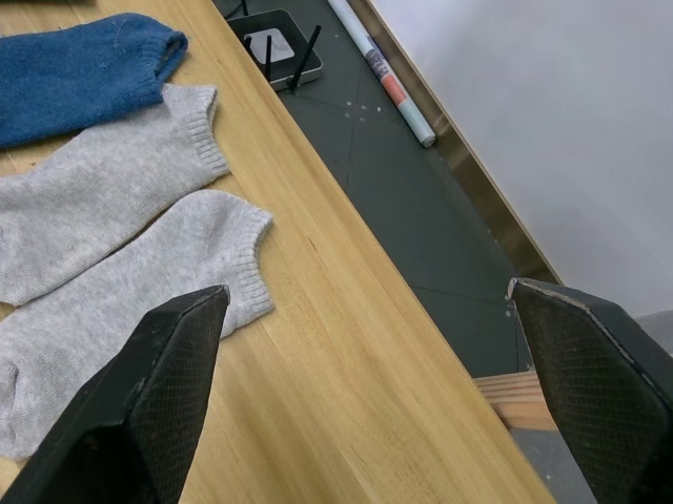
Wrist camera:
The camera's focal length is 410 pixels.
Say the depth of the surface at (42, 114).
1. 14 centimeters
2. 27 centimeters
=> 2
The surface at (186, 165) is how far from the camera?
1. 74 centimeters
2. 46 centimeters
3. 29 centimeters
4. 120 centimeters
=> 3
Let me know the depth of the surface at (396, 423).
1. 46 centimeters
2. 16 centimeters
3. 27 centimeters
=> 3
Give me the range from the camera to the surface at (409, 392).
1. 92 centimeters
2. 28 centimeters
3. 51 centimeters
=> 2
Quick one: depth of the surface at (571, 343)?
1. 8 centimeters
2. 20 centimeters
3. 12 centimeters
=> 1
How far is the surface at (396, 423) from the surface at (79, 326)?
1. 20 centimeters
2. 9 centimeters
3. 43 centimeters
4. 4 centimeters
=> 1
